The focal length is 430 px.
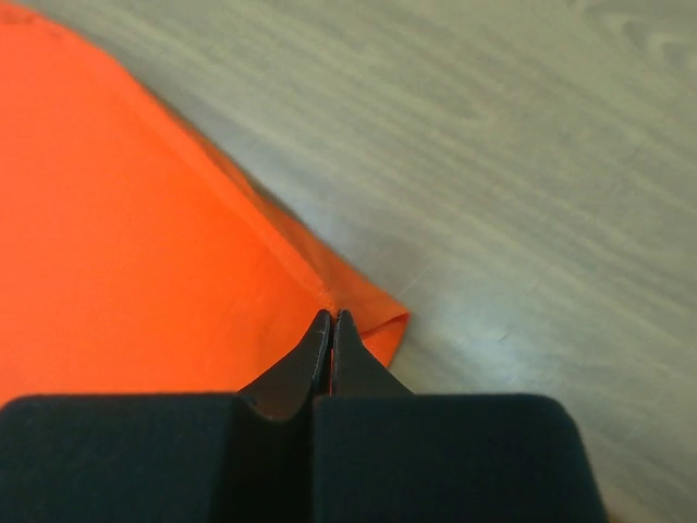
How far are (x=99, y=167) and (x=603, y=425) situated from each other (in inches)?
11.86

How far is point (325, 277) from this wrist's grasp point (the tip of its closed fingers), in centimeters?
7.3

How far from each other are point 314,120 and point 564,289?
0.505 feet

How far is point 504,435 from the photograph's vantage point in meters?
0.032

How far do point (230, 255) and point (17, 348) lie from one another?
141 mm

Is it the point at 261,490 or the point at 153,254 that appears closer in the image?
the point at 261,490

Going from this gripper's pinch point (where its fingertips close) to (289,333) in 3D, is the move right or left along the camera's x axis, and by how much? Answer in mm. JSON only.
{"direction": "left", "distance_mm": 27}

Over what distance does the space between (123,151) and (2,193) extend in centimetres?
8.3

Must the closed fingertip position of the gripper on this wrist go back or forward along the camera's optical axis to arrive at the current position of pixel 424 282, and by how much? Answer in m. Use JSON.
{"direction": "forward", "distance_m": 0.065}

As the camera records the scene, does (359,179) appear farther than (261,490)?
Yes

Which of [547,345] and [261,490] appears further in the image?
[547,345]

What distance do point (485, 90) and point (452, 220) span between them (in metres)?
0.070

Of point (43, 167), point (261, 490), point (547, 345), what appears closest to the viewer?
point (261, 490)

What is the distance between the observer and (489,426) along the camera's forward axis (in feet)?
0.105

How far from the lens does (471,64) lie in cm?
22.1

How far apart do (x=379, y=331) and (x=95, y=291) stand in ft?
0.550

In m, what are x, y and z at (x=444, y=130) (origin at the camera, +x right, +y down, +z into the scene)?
(0.048, -0.069, 0.220)

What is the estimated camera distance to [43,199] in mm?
253

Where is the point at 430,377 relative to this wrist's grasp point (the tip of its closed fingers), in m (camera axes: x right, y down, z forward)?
(0.045, 0.036, 0.061)

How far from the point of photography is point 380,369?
0.093m

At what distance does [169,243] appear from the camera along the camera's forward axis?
0.793 ft

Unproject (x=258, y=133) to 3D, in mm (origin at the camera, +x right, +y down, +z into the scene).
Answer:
(-51, -71, 232)

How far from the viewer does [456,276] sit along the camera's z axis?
0.213 meters

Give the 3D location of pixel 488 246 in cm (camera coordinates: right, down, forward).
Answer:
(6.8, -0.8, 21.2)

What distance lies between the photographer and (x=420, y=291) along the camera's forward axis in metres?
0.214

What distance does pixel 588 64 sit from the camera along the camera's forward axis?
0.700ft

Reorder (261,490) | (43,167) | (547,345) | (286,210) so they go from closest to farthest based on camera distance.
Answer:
(261,490), (547,345), (286,210), (43,167)
